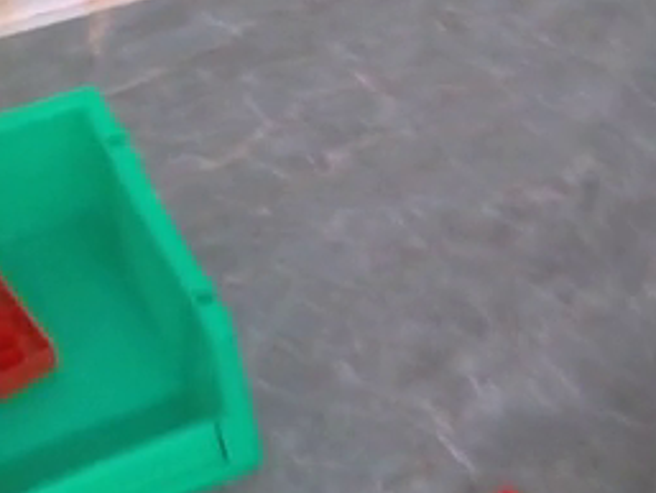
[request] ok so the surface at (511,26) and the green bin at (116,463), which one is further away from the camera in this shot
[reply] surface at (511,26)
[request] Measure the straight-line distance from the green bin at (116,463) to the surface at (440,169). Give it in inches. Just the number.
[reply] 10.0
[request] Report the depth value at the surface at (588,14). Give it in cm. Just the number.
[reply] 64.2
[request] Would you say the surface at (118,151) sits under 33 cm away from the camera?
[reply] no
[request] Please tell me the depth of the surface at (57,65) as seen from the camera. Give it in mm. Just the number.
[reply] 572
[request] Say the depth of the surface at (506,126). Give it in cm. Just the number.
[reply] 58.0
